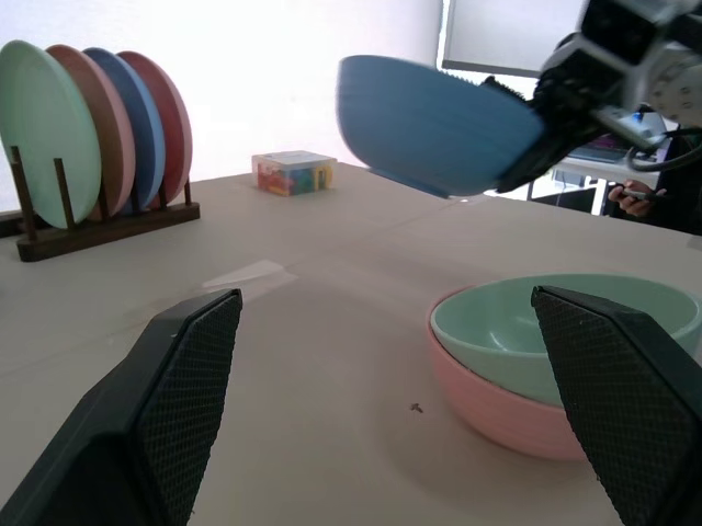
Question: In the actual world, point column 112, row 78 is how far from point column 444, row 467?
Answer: 51.3 cm.

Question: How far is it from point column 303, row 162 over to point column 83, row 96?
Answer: 34.1 cm.

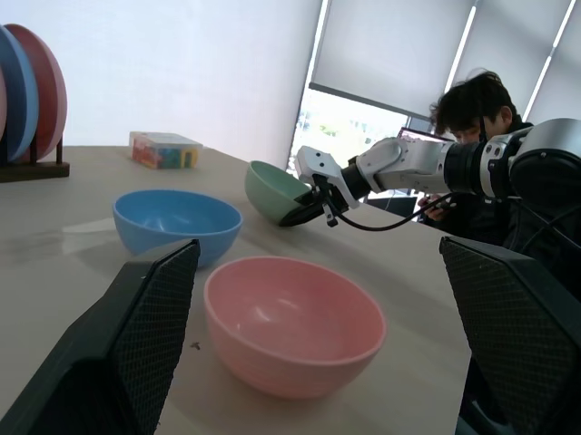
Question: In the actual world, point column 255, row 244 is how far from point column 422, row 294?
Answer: 21.4 cm.

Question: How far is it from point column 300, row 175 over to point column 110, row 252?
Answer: 25.0 cm.

